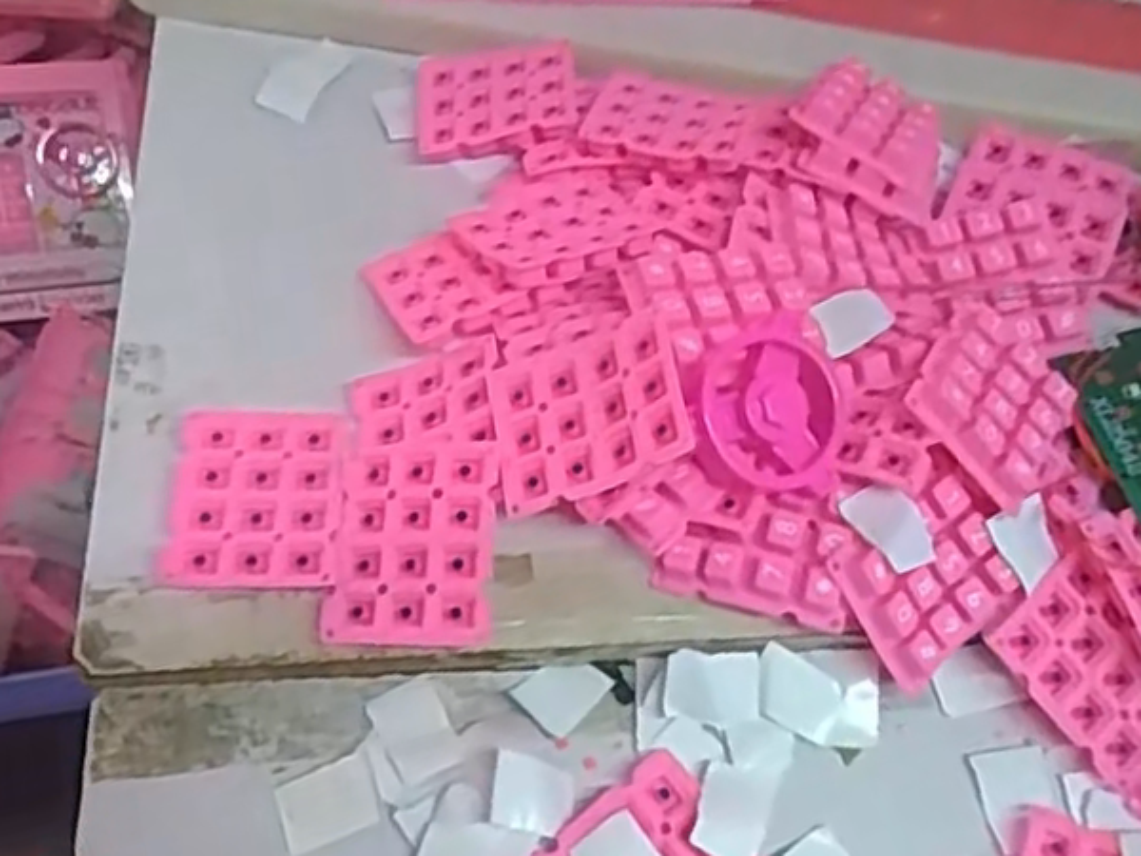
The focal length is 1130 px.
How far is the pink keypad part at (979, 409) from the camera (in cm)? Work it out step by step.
Endpoints: (936, 338), (1065, 475)
Physical size ≈ 5.9 cm
Size in pixels = √((1065 − 936)² + (475 − 338)²) = 188 px
Distance from the camera = focal length × physical size ÷ size in pixels = 1130 × 5.9 ÷ 188 = 35.5 cm
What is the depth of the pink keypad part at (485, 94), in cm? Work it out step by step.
Endpoints: (416, 109), (574, 90)
Physical size ≈ 6.0 cm
Size in pixels = √((574 − 416)² + (109 − 90)²) = 159 px
Distance from the camera = focal length × physical size ÷ size in pixels = 1130 × 6.0 ÷ 159 = 42.6 cm
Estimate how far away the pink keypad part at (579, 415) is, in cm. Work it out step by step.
Endpoints: (499, 452), (679, 381)
Physical size ≈ 5.7 cm
Size in pixels = √((679 − 499)² + (452 − 381)²) = 193 px
Distance from the camera = focal length × physical size ÷ size in pixels = 1130 × 5.7 ÷ 193 = 33.4 cm
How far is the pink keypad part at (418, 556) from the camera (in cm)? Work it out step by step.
Endpoints: (407, 443), (407, 645)
Physical size ≈ 5.9 cm
Size in pixels = 645 − 443 = 202 px
Distance from the camera = focal length × physical size ÷ size in pixels = 1130 × 5.9 ÷ 202 = 33.0 cm
